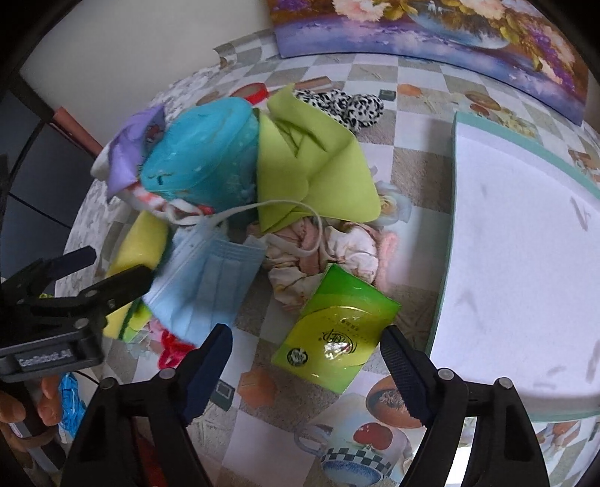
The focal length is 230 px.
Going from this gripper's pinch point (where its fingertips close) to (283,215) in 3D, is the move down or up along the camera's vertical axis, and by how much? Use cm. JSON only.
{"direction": "up", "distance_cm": 6.9}

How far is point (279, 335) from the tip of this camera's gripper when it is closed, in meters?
0.035

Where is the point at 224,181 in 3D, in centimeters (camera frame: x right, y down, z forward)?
(-4.9, -5.0, 13.0)

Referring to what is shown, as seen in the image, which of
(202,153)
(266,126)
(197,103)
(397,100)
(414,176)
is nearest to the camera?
(202,153)

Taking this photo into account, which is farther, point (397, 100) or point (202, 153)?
point (397, 100)

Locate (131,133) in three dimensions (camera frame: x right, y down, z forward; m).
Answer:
(-0.117, -0.088, 0.104)

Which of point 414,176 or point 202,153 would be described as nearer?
point 202,153

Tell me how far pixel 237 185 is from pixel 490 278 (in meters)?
0.187

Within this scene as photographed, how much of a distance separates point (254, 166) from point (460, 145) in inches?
7.26

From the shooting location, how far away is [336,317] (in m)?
0.114

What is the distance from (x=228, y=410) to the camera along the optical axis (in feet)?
0.482

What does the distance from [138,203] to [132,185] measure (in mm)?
50

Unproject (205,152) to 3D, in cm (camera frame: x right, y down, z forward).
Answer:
(-5.7, -6.4, 11.3)

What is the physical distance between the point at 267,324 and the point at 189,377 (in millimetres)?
96

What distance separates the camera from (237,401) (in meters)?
0.148

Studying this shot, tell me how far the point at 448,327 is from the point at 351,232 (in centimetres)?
9.1

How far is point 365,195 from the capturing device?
155mm

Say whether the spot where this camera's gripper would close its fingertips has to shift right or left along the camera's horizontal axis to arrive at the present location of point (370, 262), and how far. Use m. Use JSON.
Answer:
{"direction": "right", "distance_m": 0.039}

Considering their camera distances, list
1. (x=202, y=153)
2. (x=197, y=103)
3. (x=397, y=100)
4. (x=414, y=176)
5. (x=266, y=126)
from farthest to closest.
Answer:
(x=197, y=103)
(x=397, y=100)
(x=414, y=176)
(x=266, y=126)
(x=202, y=153)

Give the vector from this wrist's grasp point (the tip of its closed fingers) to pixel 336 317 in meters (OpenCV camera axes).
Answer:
(0.016, -0.009, -0.015)

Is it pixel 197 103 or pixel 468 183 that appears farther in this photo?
pixel 197 103

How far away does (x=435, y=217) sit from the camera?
15.0cm

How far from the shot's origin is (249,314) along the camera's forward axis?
0.166 meters

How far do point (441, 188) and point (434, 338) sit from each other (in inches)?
4.76

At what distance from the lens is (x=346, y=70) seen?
235 millimetres

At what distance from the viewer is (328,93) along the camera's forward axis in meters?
0.171

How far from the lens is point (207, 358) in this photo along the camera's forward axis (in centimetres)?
7.8
